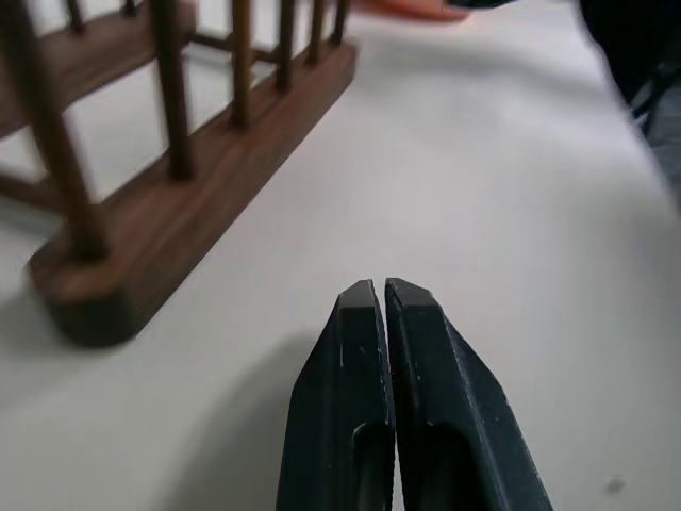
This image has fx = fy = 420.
(1) Pixel <623, 490> vs pixel <316, 60>: is the first one nearer the camera?
Solution: yes
(2) Please give distance of pixel <180, 192> from pixel <185, 145>.
Solution: 1.4 cm
(3) Can you tell how far pixel <185, 145> is from the camera?
Solution: 11.6 cm
